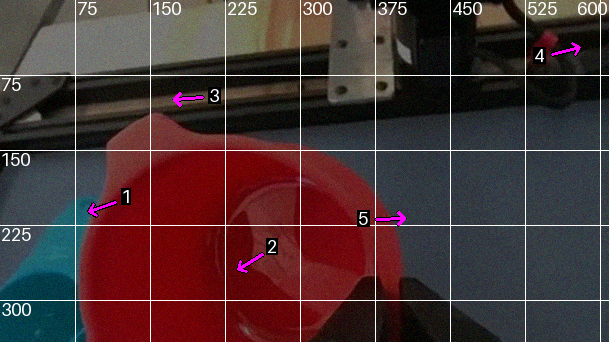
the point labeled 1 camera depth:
34 centimetres
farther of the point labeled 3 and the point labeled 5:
The point labeled 3
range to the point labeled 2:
15 centimetres
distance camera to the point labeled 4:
37 centimetres
